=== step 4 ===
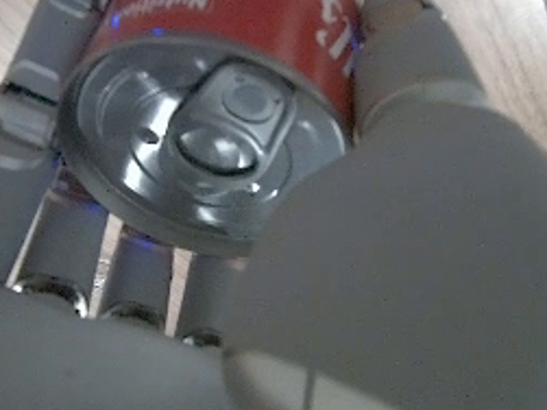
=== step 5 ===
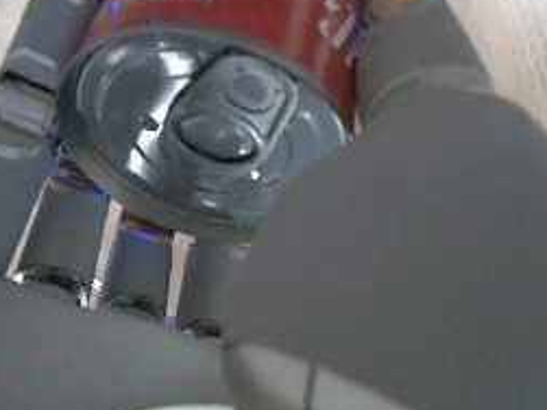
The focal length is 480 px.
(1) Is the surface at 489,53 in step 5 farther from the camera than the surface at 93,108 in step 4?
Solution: Yes.
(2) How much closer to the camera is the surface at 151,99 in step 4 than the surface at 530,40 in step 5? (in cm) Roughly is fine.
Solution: 19
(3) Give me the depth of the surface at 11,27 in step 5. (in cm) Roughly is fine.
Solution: 31
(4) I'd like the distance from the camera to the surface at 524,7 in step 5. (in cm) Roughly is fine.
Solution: 26
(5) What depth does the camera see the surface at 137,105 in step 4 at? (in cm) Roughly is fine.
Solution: 9
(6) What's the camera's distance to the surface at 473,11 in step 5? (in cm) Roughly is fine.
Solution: 27
